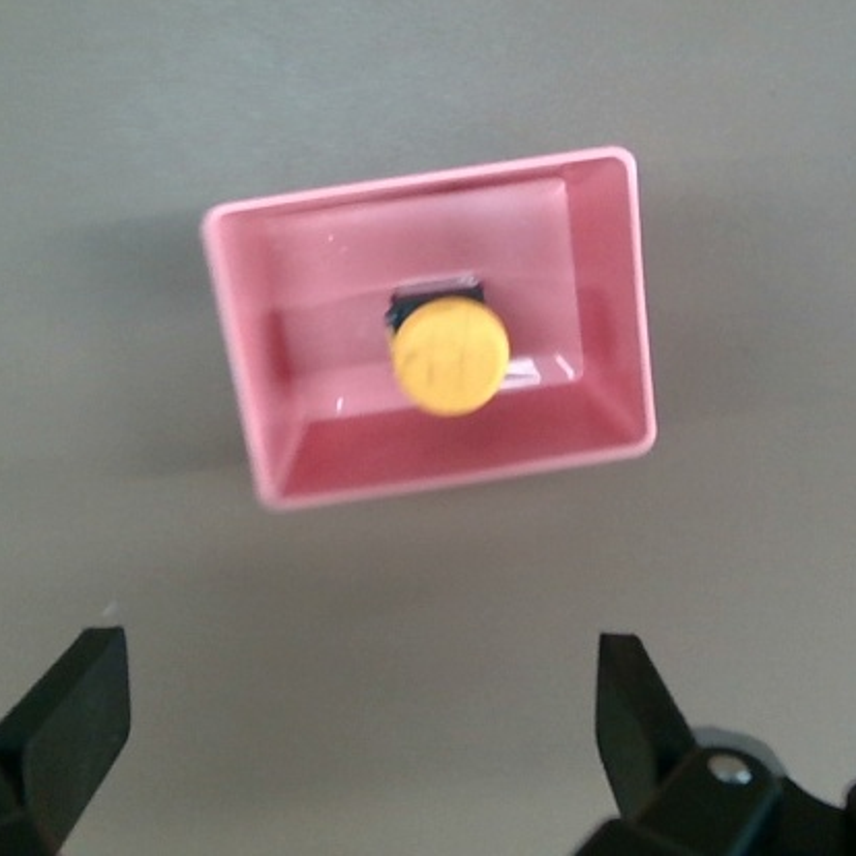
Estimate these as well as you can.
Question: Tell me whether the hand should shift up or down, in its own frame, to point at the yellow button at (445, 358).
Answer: In the gripper frame, pointing straight at the yellow button at (445, 358) requires the gripper to move up.

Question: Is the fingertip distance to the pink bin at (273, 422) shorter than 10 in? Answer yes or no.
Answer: Yes.

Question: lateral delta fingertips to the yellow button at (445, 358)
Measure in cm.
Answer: 1.9 cm right to line up with the yellow button at (445, 358).

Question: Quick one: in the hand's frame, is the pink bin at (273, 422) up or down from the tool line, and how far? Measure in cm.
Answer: For the arm to point straight at the pink bin at (273, 422), its up/down shift in gripper coordinates is 2.0 cm up.

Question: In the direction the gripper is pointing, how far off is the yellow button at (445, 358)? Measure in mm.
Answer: 110 mm forward.

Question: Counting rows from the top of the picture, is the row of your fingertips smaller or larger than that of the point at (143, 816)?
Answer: The row number is smaller for the fingertips.

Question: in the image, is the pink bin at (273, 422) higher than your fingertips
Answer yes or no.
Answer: Yes.

